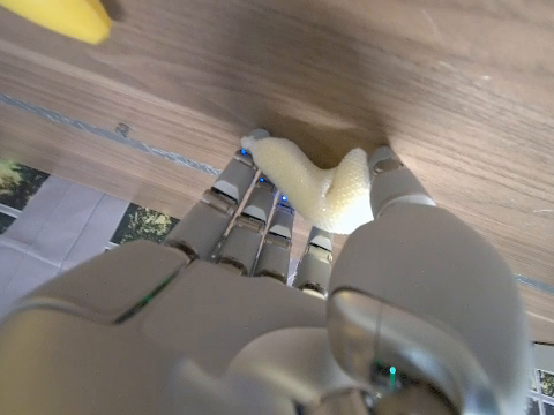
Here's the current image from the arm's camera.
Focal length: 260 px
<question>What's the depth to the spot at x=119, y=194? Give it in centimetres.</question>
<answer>Approximately 49.0 cm.</answer>
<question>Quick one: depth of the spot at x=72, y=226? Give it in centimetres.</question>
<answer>Its depth is about 51.6 cm.</answer>
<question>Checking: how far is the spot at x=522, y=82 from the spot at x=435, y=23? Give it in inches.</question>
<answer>roughly 1.6 in</answer>
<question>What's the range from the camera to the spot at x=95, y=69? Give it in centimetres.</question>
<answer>Looks like 18.2 cm.</answer>
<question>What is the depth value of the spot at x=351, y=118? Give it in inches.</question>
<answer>Maybe 5.2 in.</answer>
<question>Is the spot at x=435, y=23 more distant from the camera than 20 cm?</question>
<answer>no</answer>
